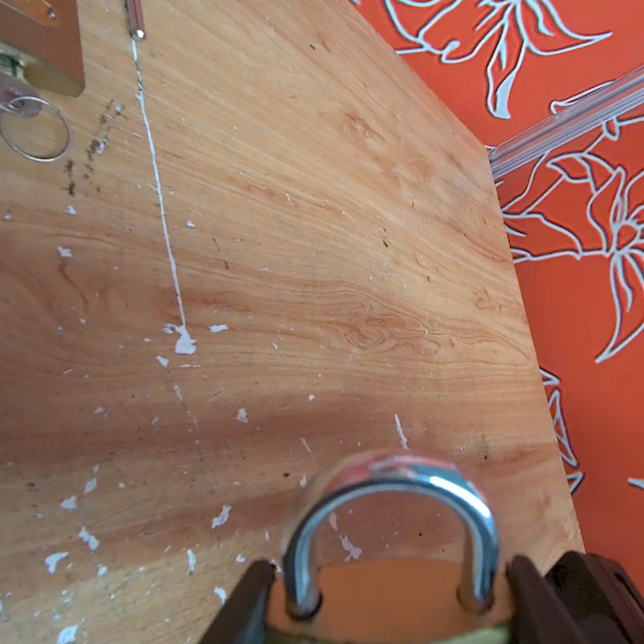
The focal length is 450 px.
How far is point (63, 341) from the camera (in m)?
0.172
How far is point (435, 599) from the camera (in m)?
0.083
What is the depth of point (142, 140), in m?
0.225
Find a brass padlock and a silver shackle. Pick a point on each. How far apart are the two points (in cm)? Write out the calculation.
Brass padlock: at (385, 643), depth ≈ 7.4 cm
Silver shackle: at (372, 472), depth ≈ 7.6 cm
Gap across the image ≈ 2.5 cm
Depth gap = 7.6 - 7.4 = 0.2 cm
Straight-line distance = √(gap across the image² + depth gap²) = √(2.5² + 0.2²) = 2.5 cm
